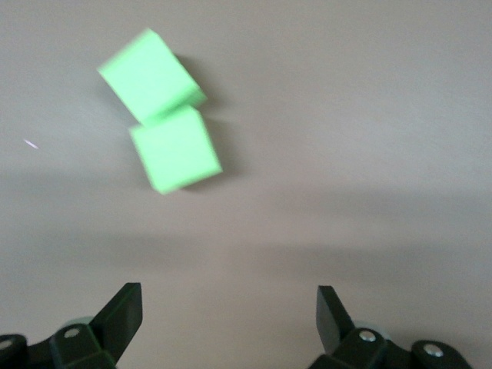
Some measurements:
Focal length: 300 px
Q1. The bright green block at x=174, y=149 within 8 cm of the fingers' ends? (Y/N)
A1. N

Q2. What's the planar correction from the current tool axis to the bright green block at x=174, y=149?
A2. 5.7 cm to the left, then 8.7 cm up

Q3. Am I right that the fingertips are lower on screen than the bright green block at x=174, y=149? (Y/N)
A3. Y

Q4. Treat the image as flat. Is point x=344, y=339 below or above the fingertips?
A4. below

